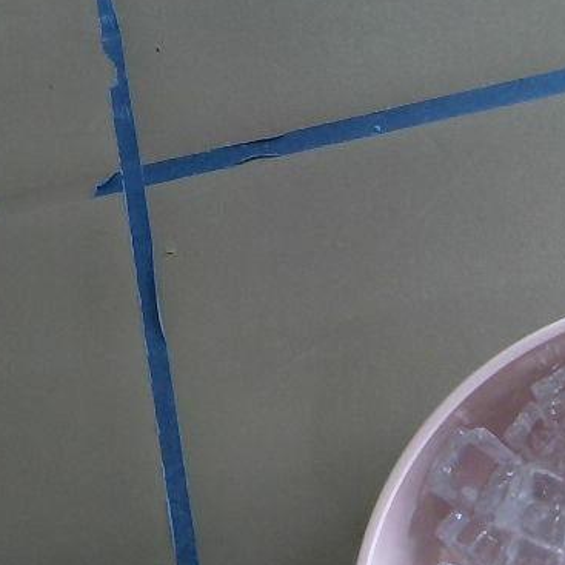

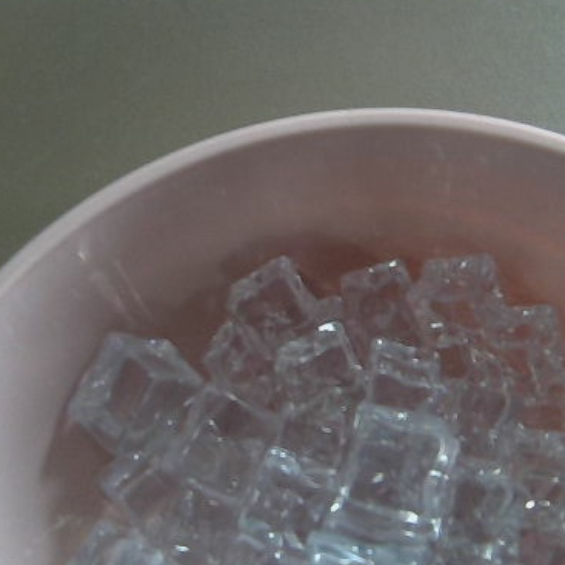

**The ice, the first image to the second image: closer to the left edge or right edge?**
Left edge

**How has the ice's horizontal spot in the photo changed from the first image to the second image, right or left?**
Left

